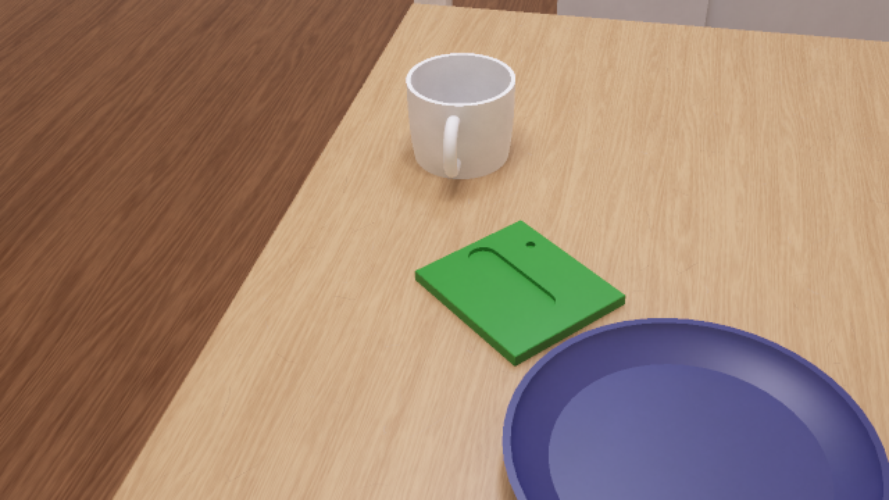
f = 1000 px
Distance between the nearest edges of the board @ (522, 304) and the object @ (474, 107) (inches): 2.4
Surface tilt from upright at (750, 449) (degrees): 90
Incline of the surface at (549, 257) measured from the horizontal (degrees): 0
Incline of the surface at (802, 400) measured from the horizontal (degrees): 28
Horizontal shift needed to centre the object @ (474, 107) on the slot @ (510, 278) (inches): 6.7
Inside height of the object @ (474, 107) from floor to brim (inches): 2.6
